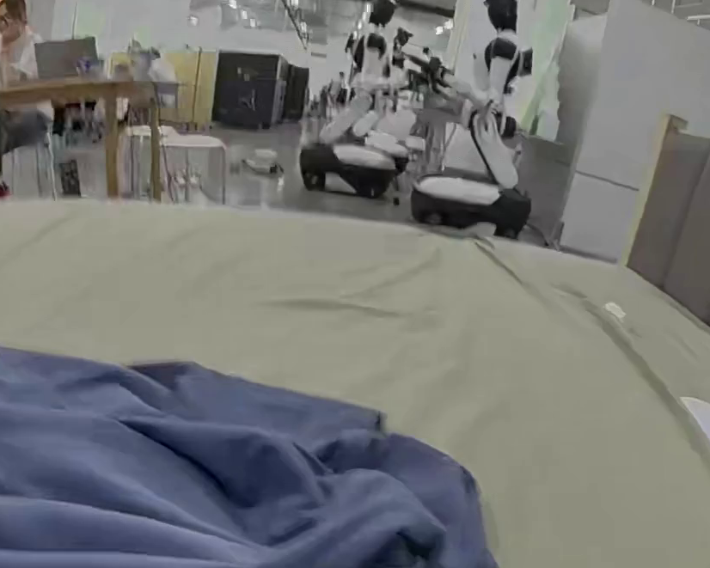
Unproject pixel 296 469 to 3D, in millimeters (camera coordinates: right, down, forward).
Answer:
(-32, 97, 245)

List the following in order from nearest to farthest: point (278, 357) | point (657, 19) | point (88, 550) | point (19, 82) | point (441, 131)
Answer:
point (88, 550), point (278, 357), point (19, 82), point (657, 19), point (441, 131)

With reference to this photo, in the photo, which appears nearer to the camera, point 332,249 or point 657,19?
point 332,249

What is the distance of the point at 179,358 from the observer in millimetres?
410

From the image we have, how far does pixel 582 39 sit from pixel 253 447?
3.555 metres

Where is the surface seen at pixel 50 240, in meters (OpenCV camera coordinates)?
(-0.473, -0.088, 0.679)

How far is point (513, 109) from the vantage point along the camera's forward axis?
2868 mm

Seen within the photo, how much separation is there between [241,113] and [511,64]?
207.61 inches

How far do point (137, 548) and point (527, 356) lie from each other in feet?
1.409

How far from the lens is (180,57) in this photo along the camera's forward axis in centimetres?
670.6

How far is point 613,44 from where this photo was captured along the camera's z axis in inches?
98.43

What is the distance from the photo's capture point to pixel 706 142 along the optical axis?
2.580ft

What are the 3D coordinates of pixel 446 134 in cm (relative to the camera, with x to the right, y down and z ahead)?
(66.5, -114.5, 358.4)

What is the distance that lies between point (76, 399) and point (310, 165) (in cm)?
344.0

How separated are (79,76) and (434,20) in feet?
21.544

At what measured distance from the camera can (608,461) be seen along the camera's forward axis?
34.5cm

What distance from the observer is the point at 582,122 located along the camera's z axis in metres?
2.770

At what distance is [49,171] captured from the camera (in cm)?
256.9

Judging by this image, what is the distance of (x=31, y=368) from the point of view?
0.357m

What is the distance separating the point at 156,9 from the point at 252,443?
27.411ft

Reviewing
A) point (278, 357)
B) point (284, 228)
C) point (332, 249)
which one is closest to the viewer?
point (278, 357)

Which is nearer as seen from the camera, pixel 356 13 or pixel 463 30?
pixel 463 30

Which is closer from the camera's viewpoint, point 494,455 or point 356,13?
point 494,455
